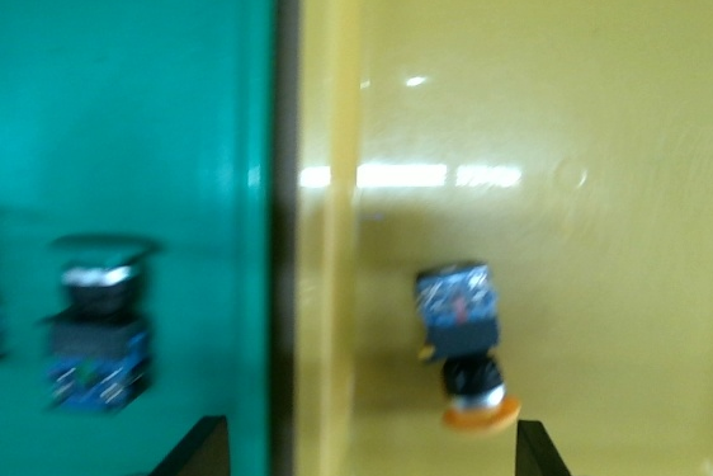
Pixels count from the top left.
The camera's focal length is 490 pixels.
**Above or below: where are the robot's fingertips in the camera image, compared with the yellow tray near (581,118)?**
below

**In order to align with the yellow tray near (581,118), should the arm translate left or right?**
right

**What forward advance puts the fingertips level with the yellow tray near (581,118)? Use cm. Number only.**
9.7

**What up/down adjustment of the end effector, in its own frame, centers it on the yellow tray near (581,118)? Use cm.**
11.7 up

